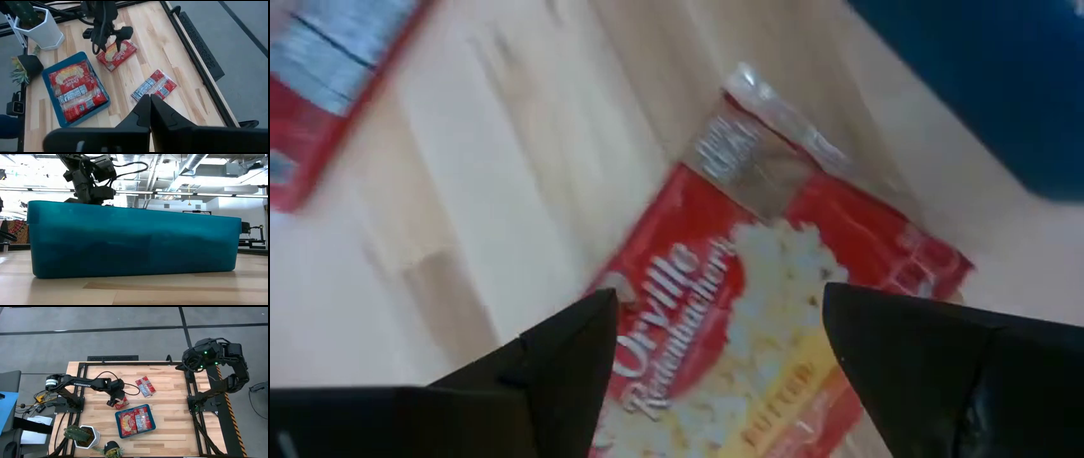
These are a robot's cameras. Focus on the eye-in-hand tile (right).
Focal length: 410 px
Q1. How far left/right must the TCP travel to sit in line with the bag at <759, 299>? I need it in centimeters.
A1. right 1.5 centimeters

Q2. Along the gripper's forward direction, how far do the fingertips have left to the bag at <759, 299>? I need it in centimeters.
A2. 1.8 centimeters

